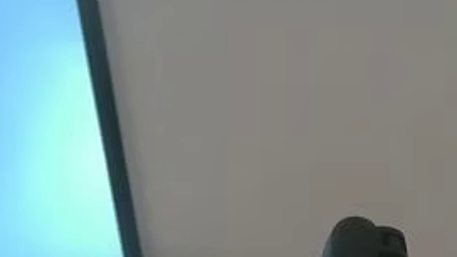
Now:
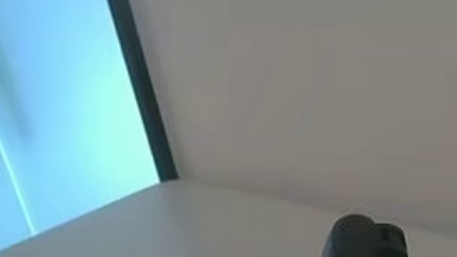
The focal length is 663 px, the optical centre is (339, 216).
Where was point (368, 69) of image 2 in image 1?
[346, 186]
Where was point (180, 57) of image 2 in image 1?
[159, 145]
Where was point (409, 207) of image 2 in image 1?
out of view
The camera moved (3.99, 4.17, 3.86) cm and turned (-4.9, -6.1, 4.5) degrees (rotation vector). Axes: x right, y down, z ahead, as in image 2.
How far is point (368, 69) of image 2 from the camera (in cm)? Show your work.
Same point in image 1: (346, 186)
Lens distortion: small
With the camera's turn undone = (346, 186) rotated by (4.9, 6.1, -4.5) degrees = (413, 125)
Parallax in y = 125 - 69 = 56 px
Pixels from centre = 125 - 216 = -91 px
Depth = (focal length · move down - pixels from centre · move ahead) / parallax = (663 · 4.17 - (-91) · 3.86) / 56 = (2764.71 - (-351.26)) / 56 = 3115.97 / 56 = 55.6 cm
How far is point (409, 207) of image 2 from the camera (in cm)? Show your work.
Same point in image 1: out of view, so can't triangulate
Depth by eye ≈ 57.9 cm
